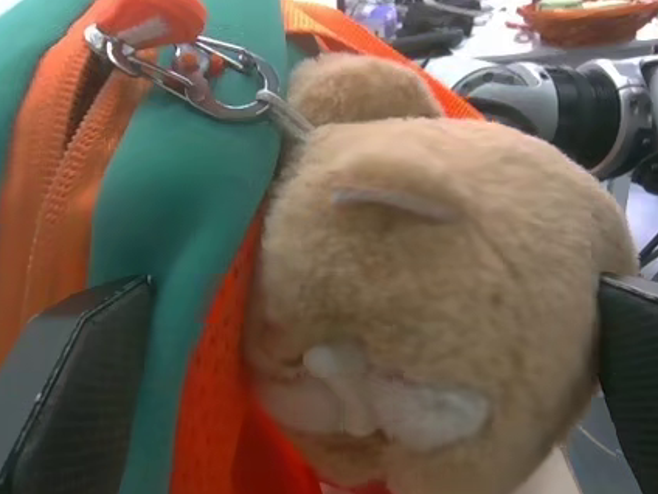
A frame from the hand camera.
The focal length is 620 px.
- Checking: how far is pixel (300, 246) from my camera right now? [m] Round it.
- 0.09 metres.
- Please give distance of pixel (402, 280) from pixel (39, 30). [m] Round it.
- 0.08 metres.
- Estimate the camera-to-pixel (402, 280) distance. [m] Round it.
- 0.09 metres.
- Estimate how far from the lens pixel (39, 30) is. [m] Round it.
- 0.11 metres.
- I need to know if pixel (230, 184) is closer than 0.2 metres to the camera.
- Yes.
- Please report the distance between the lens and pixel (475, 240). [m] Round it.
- 0.09 metres.
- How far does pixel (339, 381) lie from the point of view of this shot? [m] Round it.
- 0.10 metres.
